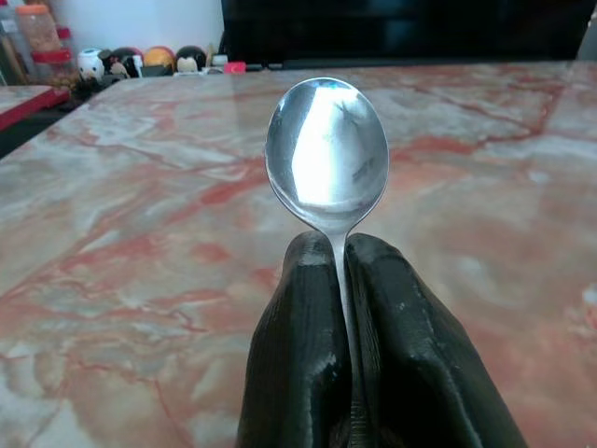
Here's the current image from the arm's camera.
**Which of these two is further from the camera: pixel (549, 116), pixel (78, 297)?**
pixel (549, 116)

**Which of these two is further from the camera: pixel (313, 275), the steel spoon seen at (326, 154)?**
steel spoon seen at (326, 154)

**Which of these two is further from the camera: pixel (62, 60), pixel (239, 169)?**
pixel (62, 60)

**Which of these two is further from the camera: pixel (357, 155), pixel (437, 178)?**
pixel (437, 178)

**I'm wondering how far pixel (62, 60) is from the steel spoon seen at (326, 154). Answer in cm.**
123.7

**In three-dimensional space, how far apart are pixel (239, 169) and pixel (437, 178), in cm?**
16.7

